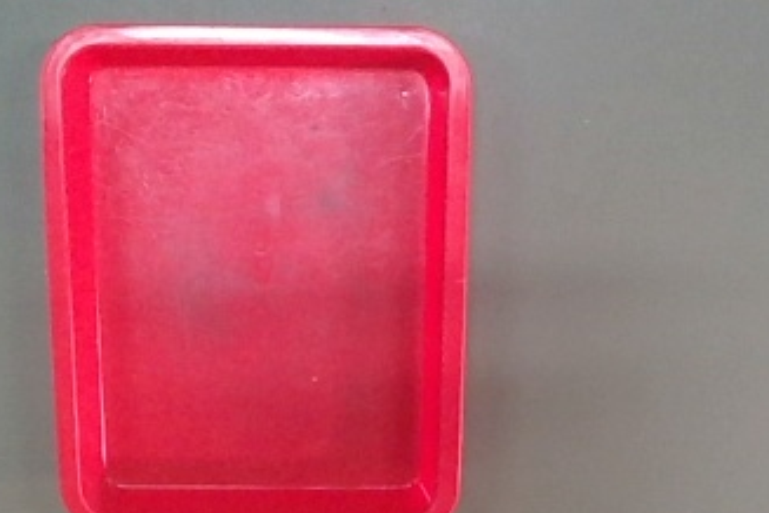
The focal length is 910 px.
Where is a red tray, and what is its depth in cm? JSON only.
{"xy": [259, 184], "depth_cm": 59.4}
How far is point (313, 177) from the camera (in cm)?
59.4
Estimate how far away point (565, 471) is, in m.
0.634
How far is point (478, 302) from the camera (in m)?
0.612
